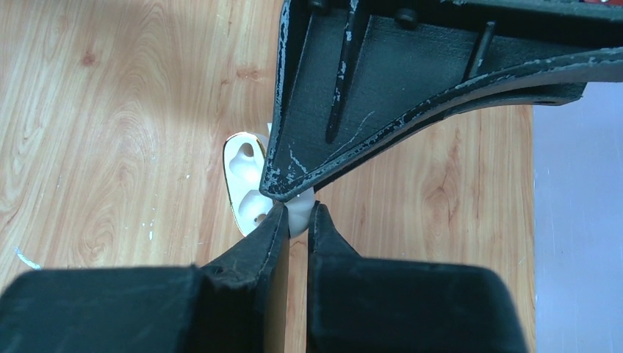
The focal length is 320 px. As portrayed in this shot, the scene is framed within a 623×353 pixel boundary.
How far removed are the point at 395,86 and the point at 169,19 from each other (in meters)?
0.355

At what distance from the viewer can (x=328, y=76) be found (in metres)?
0.109

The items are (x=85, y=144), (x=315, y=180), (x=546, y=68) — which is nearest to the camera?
(x=546, y=68)

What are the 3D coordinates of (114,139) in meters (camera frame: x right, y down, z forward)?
(-0.204, -0.037, 0.328)

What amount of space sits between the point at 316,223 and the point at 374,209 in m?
0.286

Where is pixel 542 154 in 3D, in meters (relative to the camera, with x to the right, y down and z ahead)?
(0.338, -0.030, 0.451)

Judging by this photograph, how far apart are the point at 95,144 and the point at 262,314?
33.0 cm

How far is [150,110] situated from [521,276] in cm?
51.3

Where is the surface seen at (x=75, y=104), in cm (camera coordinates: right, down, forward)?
(-24.2, -7.3, 32.4)

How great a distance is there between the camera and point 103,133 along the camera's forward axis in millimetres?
327

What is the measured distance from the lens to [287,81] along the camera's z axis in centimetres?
11.4

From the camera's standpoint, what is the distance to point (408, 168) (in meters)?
0.408

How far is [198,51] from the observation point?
36.4 centimetres

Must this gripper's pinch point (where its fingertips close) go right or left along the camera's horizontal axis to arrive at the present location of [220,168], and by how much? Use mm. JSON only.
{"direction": "left", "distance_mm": 92}

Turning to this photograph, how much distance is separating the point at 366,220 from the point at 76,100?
1.133ft

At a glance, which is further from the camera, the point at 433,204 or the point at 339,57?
the point at 433,204

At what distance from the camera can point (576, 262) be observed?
0.384 meters

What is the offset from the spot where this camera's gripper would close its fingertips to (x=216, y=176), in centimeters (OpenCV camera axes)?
(-9.6, -1.6, 19.9)

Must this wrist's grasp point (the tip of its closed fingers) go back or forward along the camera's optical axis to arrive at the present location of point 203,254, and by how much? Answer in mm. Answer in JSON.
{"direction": "forward", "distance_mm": 184}

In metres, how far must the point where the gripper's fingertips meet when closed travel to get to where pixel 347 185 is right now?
0.241

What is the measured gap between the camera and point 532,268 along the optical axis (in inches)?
16.99

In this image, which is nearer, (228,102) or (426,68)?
(426,68)

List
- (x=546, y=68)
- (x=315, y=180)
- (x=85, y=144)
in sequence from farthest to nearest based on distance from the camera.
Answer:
1. (x=85, y=144)
2. (x=315, y=180)
3. (x=546, y=68)

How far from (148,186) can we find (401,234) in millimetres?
297

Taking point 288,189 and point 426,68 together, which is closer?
point 426,68

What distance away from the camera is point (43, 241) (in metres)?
0.300

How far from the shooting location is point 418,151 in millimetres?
416
